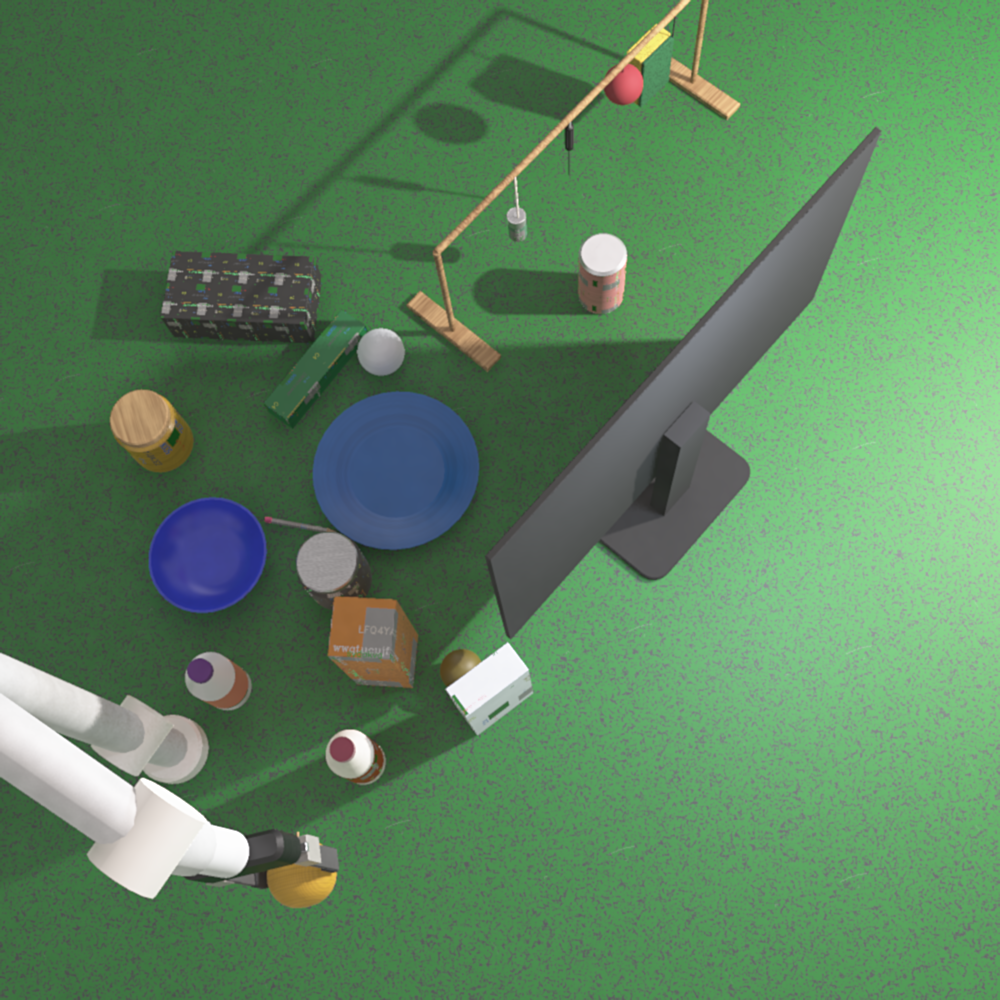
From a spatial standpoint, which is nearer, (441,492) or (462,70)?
(441,492)

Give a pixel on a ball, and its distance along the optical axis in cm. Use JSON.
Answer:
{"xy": [381, 352], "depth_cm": 168.2}

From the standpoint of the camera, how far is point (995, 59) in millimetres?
1843

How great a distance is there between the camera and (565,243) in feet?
5.868

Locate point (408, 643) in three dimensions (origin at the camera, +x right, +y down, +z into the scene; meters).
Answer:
(-0.117, 0.184, 1.535)

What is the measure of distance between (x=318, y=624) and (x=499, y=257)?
60.6 centimetres

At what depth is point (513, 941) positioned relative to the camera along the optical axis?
4.894ft

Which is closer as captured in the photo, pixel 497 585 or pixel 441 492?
pixel 497 585

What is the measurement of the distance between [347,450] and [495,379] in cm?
23.6

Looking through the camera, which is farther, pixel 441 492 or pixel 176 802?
pixel 441 492

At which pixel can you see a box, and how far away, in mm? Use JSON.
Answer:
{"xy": [491, 688], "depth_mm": 1411}

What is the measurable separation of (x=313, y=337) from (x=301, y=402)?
0.391 ft

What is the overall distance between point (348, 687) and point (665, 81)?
3.234 ft

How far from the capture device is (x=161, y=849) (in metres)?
0.959

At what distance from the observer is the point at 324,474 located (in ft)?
5.518

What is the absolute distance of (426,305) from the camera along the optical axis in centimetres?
175.7

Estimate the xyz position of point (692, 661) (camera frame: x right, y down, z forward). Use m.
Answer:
(0.255, 0.214, 1.586)

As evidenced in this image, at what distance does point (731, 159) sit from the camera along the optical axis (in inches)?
71.51

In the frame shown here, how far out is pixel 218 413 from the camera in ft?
5.696
